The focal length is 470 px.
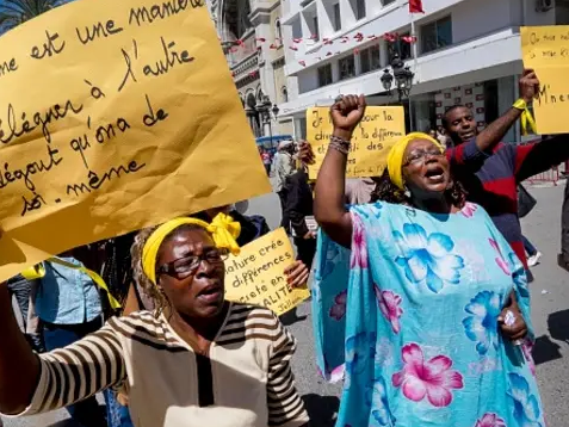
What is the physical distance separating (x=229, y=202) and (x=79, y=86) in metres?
0.43

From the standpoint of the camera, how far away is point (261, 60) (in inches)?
1771

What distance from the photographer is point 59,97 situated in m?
1.05

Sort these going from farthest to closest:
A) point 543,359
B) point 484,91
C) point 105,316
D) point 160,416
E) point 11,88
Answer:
point 484,91
point 543,359
point 105,316
point 160,416
point 11,88

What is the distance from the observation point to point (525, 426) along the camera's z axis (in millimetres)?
1879

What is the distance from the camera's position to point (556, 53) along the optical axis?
2746 millimetres

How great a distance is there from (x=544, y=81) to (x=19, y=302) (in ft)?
13.2

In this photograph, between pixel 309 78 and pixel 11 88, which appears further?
pixel 309 78

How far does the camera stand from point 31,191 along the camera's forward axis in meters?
1.05

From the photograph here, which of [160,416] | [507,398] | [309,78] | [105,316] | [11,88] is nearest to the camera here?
[11,88]

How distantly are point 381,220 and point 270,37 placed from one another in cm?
4578

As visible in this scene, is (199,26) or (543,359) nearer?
(199,26)

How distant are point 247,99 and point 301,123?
12637mm

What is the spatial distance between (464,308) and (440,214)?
0.40m

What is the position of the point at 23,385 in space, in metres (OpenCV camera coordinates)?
(-0.62, 0.41, 1.12)

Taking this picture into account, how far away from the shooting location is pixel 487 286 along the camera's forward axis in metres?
1.79

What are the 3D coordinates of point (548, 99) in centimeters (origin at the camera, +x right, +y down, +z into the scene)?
(144, -62, 262)

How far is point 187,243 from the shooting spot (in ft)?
4.72

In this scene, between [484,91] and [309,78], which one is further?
[309,78]

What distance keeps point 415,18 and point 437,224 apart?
23663 mm

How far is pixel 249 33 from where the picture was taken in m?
47.6

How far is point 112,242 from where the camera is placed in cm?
246

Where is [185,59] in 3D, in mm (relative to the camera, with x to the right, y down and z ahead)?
(-231, -360, 1099)
